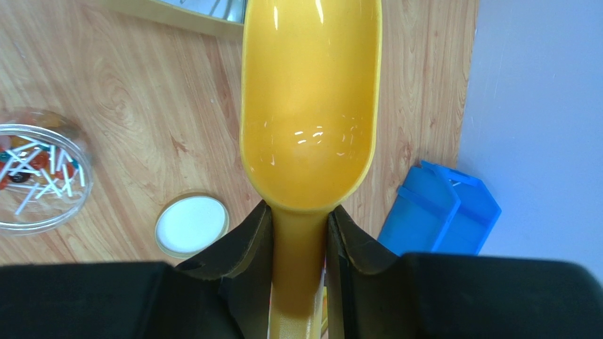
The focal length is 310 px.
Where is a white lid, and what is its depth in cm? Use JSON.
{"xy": [191, 226], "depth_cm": 36.6}
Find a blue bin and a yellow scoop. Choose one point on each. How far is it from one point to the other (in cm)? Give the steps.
Blue bin: at (444, 212), depth ~ 47.0 cm
Yellow scoop: at (313, 38), depth ~ 12.0 cm
Gap across the image ~ 25.3 cm
Depth gap = 47.0 - 12.0 = 35.0 cm
Total distance = sqrt(gap across the image**2 + depth gap**2) = sqrt(25.3**2 + 35.0**2) = 43.2 cm
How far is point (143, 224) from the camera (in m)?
0.337
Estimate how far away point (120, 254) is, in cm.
33.6
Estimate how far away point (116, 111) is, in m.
0.282
